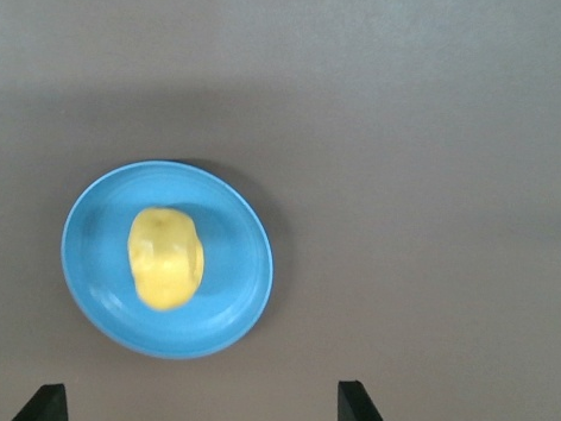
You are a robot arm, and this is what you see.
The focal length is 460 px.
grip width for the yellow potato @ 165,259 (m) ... 0.066
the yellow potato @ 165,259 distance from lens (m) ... 0.393
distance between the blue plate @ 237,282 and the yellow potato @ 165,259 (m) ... 0.080
